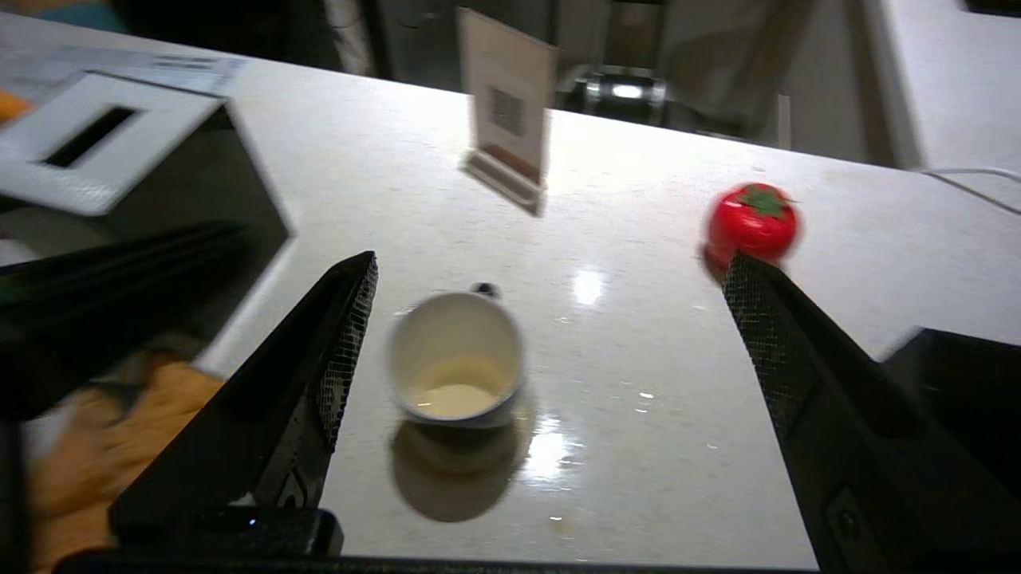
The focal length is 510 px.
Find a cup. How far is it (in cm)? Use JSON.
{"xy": [455, 353], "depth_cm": 37.9}
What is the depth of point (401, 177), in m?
0.552
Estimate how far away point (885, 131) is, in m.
0.700
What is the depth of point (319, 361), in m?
0.087
